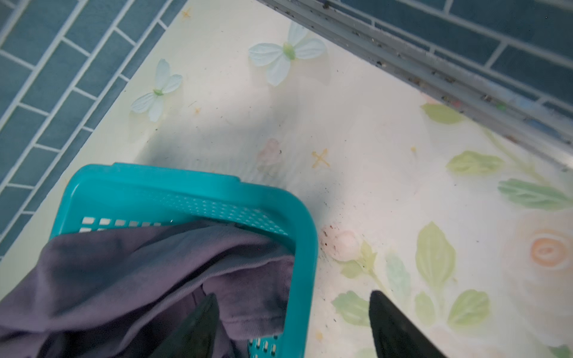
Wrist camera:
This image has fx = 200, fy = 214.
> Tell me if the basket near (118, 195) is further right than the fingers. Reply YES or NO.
NO
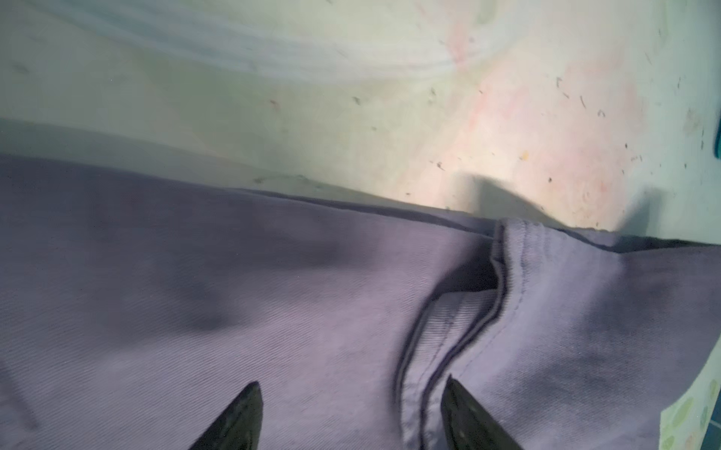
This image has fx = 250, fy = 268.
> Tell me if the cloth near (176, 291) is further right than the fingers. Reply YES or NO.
NO
